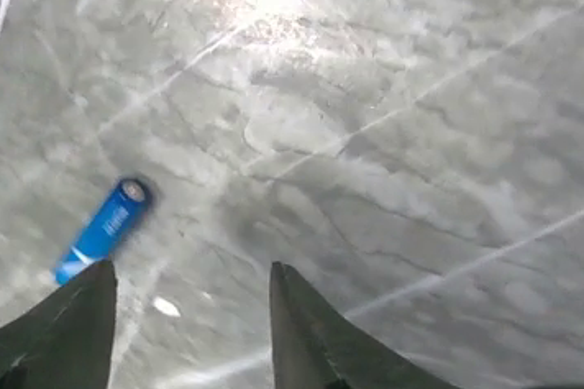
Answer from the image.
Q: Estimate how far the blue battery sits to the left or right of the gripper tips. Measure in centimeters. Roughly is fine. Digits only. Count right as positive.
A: -2
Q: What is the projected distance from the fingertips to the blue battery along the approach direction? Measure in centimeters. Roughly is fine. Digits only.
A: 3
